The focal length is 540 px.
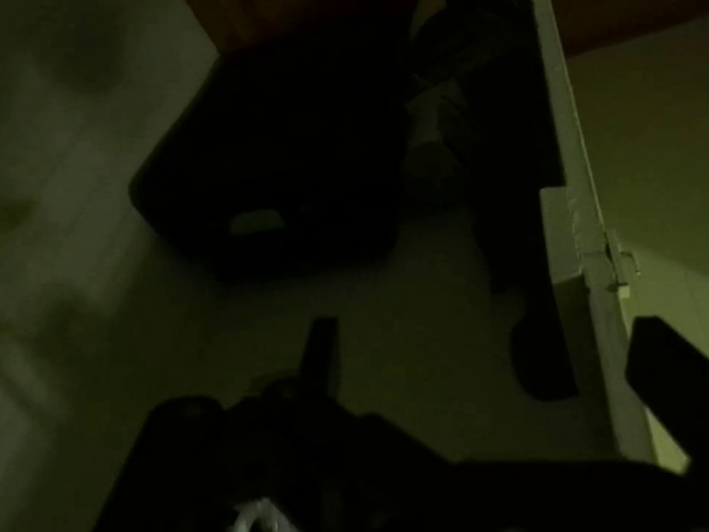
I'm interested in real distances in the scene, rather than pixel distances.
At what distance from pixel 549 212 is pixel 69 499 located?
2.971 feet

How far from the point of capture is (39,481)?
87.1 centimetres

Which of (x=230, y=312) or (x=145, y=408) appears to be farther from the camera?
(x=230, y=312)

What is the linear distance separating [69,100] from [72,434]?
603 mm

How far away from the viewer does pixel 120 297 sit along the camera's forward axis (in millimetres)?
1075

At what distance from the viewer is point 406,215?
1.263 meters

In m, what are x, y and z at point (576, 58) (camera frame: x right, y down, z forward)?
(0.584, -0.547, 1.397)

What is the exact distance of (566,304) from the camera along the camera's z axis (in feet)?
1.167

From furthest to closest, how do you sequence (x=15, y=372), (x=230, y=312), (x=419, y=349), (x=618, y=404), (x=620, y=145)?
(x=230, y=312), (x=620, y=145), (x=419, y=349), (x=15, y=372), (x=618, y=404)

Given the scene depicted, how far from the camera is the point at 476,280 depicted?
3.507 ft

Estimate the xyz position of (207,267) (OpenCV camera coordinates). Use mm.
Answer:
(-351, 5, 1323)

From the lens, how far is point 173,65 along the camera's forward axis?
4.393 ft

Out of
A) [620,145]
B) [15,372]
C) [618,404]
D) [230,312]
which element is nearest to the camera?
[618,404]

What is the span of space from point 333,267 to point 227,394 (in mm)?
357

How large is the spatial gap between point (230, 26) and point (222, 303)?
2.361ft

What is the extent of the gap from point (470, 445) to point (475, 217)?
1.384ft

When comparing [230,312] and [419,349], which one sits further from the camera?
[230,312]

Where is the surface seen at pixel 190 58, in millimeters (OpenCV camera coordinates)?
(-413, -528, 1407)

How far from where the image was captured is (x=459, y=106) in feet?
3.940

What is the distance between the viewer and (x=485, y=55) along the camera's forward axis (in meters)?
1.186

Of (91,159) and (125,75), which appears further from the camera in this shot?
(125,75)

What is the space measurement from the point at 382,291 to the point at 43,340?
2.017ft

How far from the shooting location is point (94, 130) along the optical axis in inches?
42.68
